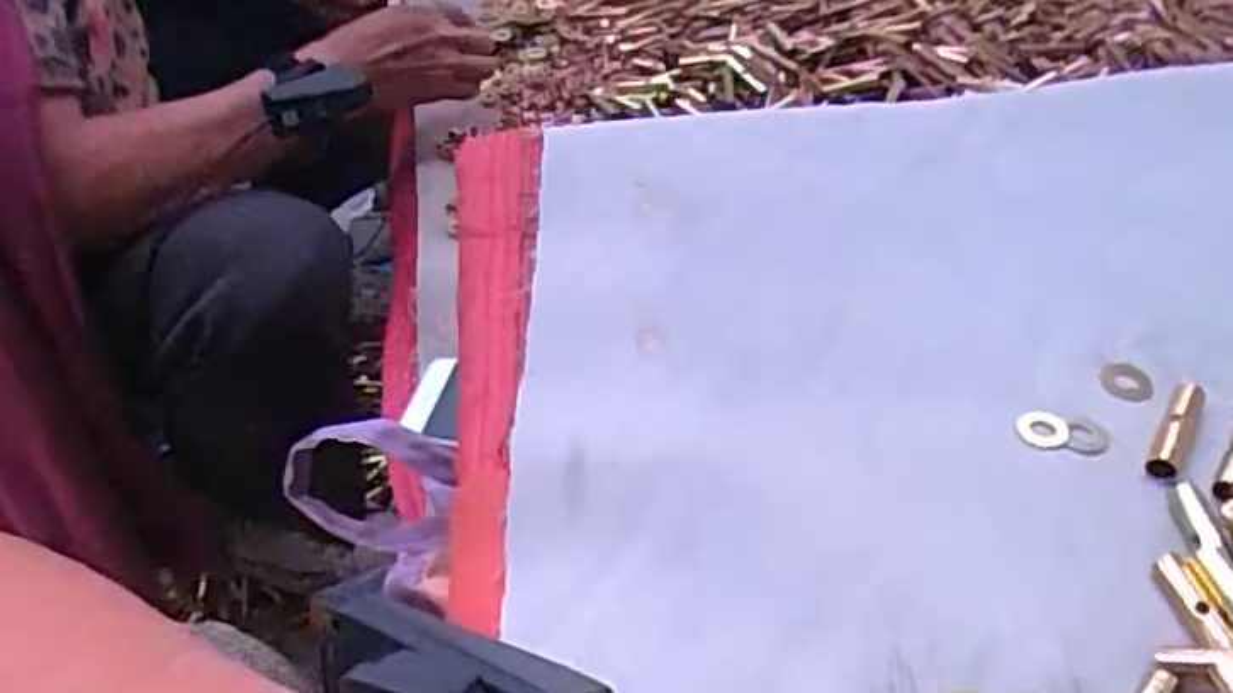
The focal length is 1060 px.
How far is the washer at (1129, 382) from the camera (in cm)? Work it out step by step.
Edge pixels: (1099, 372), (1153, 393)
True size ≈ 2.1 cm
Apparent size = √((1153 - 1099)² + (393 - 372)²) = 58 px
Depth = focal length × true size / apparent size = 1060 × 2.1 / 58 = 38.4 cm
